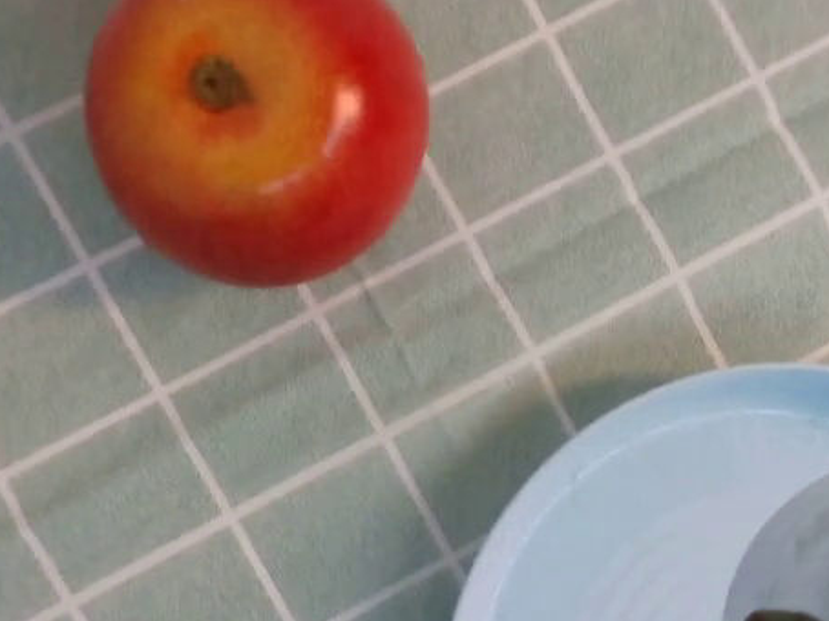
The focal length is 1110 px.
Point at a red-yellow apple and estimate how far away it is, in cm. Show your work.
Pixel: (254, 115)
Opposite edges: (86, 127), (428, 127)
Apparent span = 428 − 86 = 342 px
Actual span ≈ 7.7 cm
Distance = focal length × actual span / apparent span = 1110 × 7.7 / 342 = 25.0 cm
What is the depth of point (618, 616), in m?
0.306
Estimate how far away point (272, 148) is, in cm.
23.6
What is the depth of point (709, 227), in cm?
31.3
